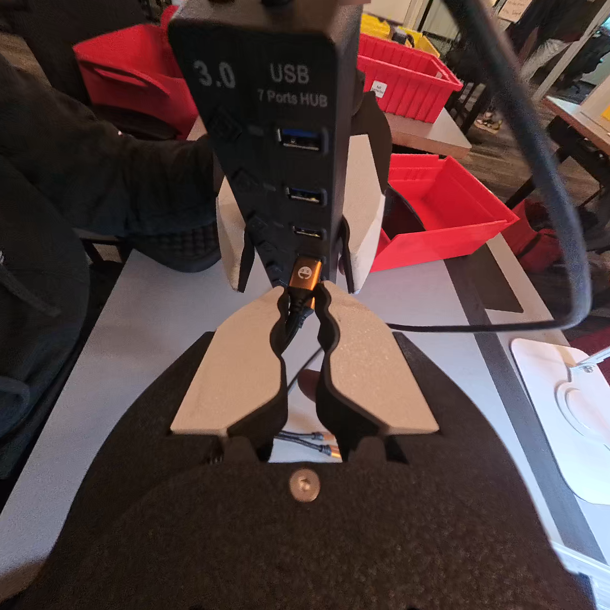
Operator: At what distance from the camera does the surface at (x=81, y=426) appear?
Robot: 26.0 centimeters
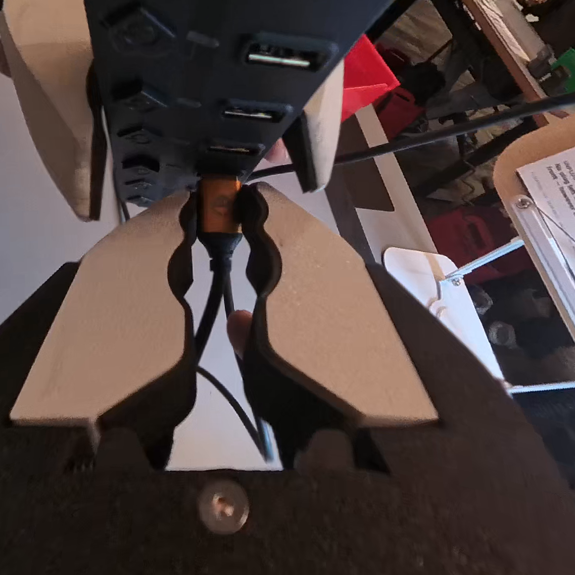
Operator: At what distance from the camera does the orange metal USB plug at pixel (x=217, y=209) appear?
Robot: 12.3 centimeters
